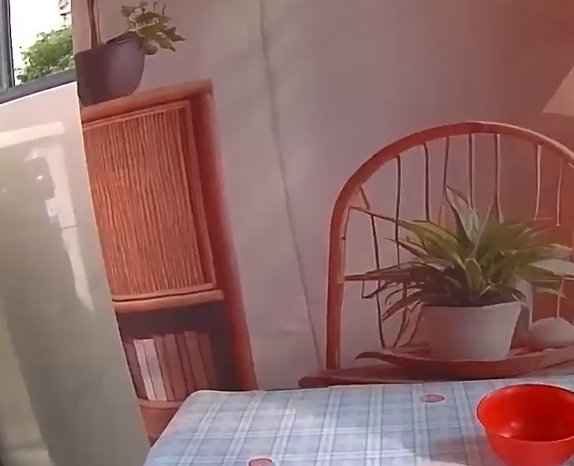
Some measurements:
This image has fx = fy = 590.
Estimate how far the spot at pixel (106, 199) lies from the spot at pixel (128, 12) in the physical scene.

The distance is about 269 mm.

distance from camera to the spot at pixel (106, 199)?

Maybe 840 mm.

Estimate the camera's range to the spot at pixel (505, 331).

801 mm or so.

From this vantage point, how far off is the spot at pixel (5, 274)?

I'd say 1315 mm.

